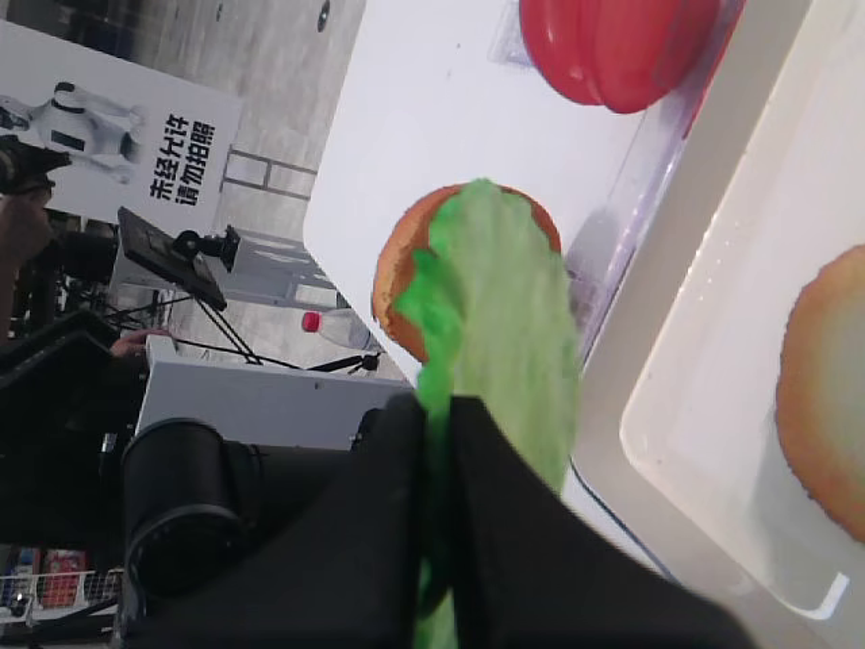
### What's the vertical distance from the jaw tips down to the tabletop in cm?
approx. 16.5 cm

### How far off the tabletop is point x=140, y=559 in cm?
approx. 15.8 cm

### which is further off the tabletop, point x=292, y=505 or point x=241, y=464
point x=241, y=464

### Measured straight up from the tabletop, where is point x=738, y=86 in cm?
approx. 1.6 cm

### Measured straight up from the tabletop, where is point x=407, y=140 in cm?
approx. 0.0 cm

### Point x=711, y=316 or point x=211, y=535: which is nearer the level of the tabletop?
point x=711, y=316

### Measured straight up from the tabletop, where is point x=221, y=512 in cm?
approx. 12.2 cm

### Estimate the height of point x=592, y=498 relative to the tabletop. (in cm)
approx. 2.2 cm

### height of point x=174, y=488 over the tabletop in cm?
approx. 14.3 cm

